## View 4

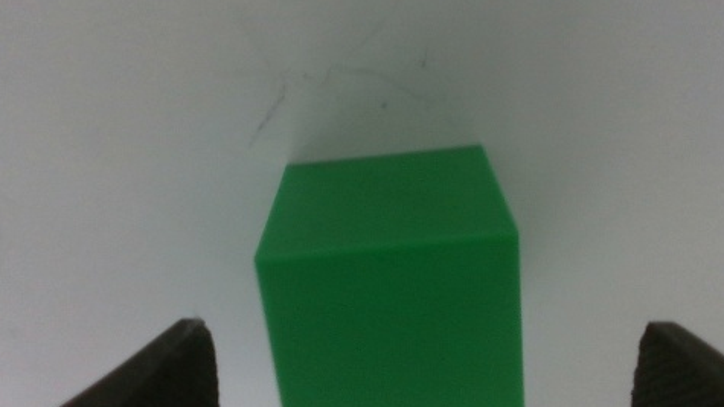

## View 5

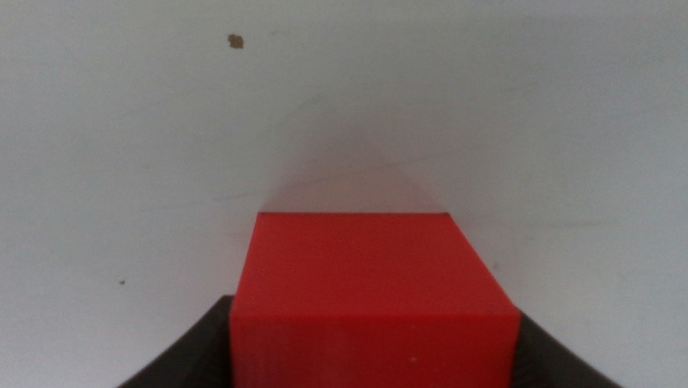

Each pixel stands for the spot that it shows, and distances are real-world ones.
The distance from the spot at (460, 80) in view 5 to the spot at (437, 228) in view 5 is 4 cm.
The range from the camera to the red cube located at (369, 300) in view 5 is 10 cm.
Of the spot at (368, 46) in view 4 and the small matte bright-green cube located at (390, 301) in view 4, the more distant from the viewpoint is the spot at (368, 46) in view 4.
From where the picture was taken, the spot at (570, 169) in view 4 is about 17 cm away.
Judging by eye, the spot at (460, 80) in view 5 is 12 cm from the camera.
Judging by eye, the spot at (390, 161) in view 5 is 13 cm from the camera.
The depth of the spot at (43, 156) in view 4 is 17 cm.
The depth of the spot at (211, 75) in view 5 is 12 cm.
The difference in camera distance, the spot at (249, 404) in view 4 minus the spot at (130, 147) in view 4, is 3 cm.
